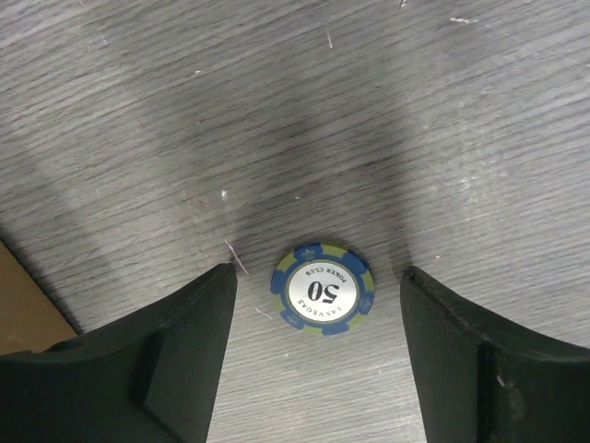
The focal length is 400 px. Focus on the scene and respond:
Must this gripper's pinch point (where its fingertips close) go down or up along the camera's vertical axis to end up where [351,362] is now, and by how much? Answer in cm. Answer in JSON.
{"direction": "down", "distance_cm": 3.9}

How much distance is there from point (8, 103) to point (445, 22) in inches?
5.79

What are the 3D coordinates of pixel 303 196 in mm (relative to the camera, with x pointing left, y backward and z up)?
(-4, -142, 9)

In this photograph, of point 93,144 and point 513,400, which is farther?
point 93,144

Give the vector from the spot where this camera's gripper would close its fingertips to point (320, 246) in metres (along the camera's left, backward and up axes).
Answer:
(-0.002, 0.002, 0.011)

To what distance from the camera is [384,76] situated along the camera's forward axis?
0.409 ft

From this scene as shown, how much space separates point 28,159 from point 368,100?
0.123m

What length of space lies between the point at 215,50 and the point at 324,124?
1.63 inches

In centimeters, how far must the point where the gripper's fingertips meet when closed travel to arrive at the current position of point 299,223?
2.0

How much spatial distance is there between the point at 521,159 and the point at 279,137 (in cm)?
8.2

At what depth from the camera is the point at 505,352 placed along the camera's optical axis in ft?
0.215

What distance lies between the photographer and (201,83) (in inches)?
5.23

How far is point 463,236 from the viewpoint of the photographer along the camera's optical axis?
0.140 meters

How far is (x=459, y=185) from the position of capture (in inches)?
5.27

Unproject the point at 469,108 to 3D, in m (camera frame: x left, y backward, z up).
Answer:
(-0.057, -0.125, 0.036)

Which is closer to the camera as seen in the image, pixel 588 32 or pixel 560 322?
pixel 588 32

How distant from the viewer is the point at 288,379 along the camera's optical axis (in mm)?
173

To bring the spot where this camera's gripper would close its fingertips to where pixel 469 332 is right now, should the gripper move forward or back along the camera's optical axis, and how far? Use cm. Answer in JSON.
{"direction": "back", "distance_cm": 6.8}

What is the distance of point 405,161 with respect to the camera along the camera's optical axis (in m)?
0.133

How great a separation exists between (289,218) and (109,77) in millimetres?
76

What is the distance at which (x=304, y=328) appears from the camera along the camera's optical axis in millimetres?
160

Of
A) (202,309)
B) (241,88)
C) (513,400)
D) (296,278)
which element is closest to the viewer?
(513,400)

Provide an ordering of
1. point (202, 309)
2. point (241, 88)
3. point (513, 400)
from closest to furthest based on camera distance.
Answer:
point (513, 400) → point (202, 309) → point (241, 88)

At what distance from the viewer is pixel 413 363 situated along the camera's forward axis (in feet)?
0.418

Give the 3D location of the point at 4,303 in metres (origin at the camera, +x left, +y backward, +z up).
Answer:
(0.107, -0.153, -0.030)

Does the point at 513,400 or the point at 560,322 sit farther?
the point at 560,322

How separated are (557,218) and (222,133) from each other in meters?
0.120
